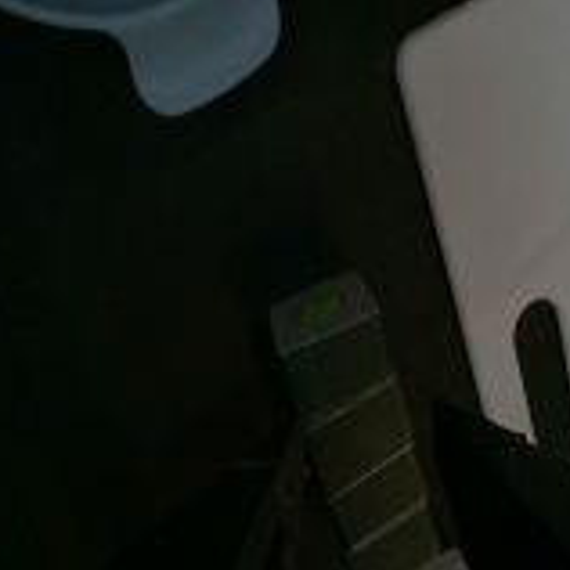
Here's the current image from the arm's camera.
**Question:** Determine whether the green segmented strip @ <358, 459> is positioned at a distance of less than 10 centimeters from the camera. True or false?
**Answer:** false

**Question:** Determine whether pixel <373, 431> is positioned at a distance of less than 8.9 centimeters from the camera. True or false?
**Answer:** false

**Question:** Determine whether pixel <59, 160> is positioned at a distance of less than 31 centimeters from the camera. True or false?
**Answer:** true

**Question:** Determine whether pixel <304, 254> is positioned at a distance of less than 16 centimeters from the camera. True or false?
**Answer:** false

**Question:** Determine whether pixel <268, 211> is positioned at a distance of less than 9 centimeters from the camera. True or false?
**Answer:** false

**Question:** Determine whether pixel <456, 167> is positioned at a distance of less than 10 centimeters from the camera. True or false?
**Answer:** false

